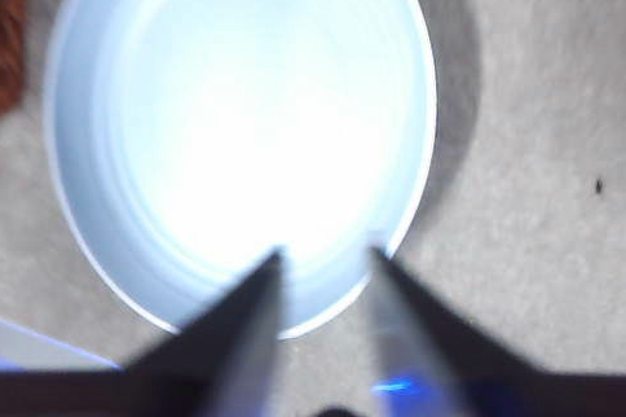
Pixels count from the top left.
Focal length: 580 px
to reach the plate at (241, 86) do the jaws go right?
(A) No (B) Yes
A
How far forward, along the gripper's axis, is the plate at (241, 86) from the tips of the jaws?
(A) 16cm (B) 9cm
A
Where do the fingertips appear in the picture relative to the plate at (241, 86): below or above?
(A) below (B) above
A
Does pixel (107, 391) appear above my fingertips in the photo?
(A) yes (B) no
B
